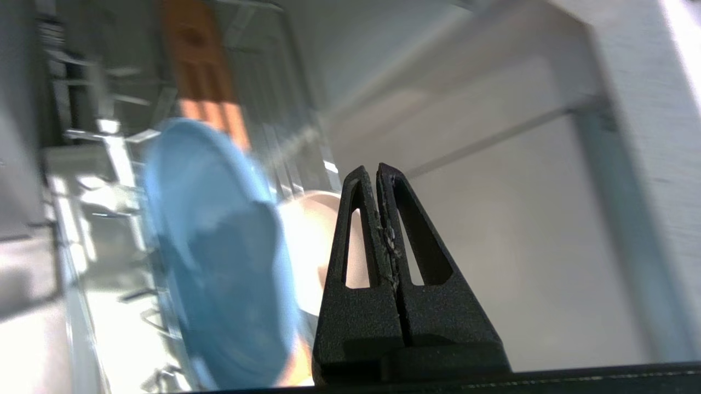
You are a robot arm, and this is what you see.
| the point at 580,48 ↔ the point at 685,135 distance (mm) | 105 |
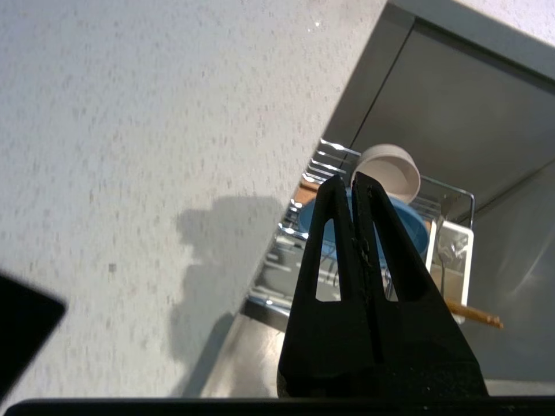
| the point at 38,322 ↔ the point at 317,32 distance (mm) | 322 |
